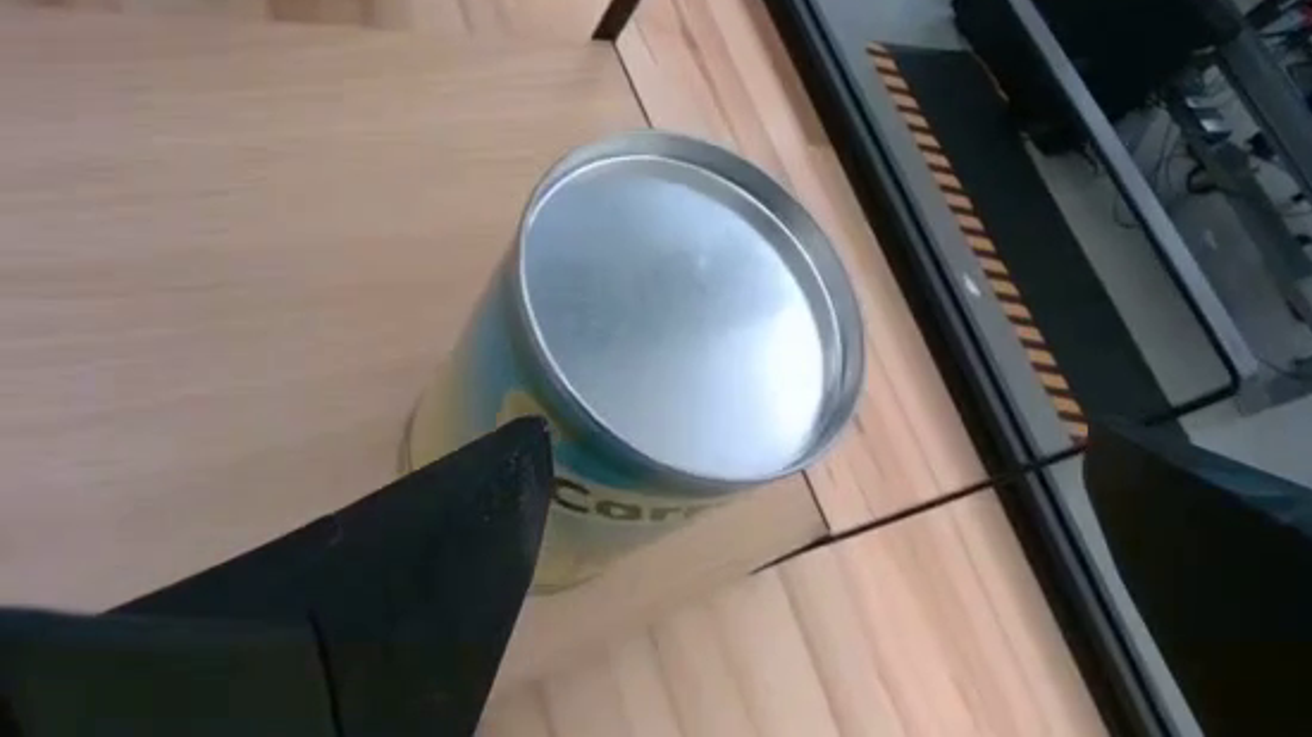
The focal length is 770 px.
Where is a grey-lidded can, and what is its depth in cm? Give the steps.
Pixel: (664, 332)
Opposite edges: (515, 243), (754, 486)
Size in the image = sqrt((754 - 515)**2 + (486 - 243)**2) = 341 px
Real size ~ 5.5 cm
Distance = focal length * real size / size in the image = 770 * 5.5 / 341 = 12.4 cm
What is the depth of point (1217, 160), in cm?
242.7
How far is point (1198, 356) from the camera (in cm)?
236.6
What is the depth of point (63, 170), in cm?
18.1
